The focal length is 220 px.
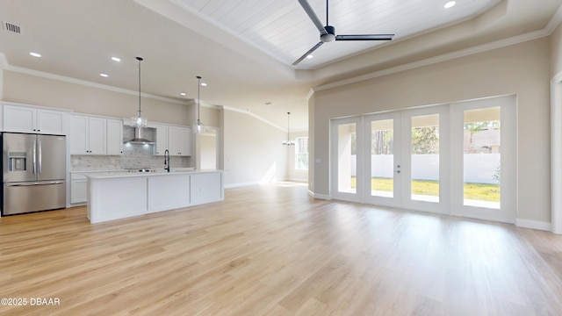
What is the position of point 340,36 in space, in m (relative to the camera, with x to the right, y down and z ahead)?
(0.75, -1.54, 2.82)

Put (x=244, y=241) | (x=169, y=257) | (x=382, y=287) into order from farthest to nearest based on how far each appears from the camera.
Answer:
(x=244, y=241)
(x=169, y=257)
(x=382, y=287)

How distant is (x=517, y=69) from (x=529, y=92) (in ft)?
1.40

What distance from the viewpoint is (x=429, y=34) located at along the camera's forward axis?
405 centimetres

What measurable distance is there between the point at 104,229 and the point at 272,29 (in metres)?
4.44

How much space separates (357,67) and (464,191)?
3.35 m

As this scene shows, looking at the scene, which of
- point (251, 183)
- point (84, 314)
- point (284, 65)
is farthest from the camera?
point (251, 183)

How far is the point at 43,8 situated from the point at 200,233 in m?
3.77

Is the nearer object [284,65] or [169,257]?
[169,257]

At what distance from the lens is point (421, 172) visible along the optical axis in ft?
15.8

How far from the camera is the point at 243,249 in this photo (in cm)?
287

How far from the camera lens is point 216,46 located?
3979mm

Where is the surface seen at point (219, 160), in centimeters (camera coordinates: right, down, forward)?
(-239, 9, 870)

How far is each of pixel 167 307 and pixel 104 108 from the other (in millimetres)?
6594

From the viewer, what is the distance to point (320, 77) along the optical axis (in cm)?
561

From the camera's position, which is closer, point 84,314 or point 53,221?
point 84,314

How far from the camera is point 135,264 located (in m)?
2.48

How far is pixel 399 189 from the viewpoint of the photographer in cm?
510

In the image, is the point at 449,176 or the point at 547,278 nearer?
the point at 547,278

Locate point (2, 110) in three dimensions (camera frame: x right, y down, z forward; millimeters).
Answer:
(-5658, -971, 4504)

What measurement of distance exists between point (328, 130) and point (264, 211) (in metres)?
2.96

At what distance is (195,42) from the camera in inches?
153

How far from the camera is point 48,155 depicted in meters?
5.00
